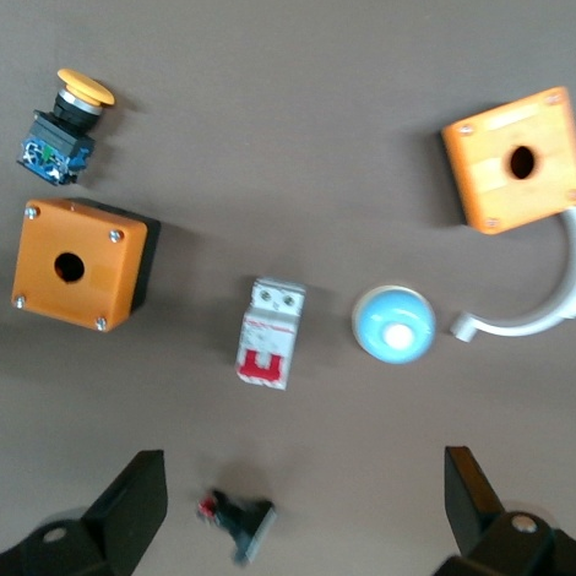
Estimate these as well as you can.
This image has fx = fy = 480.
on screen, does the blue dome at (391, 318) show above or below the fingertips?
Above.
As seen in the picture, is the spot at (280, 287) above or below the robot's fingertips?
Above.
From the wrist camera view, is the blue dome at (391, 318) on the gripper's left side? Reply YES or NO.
NO.
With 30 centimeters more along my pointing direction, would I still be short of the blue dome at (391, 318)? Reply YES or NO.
NO.
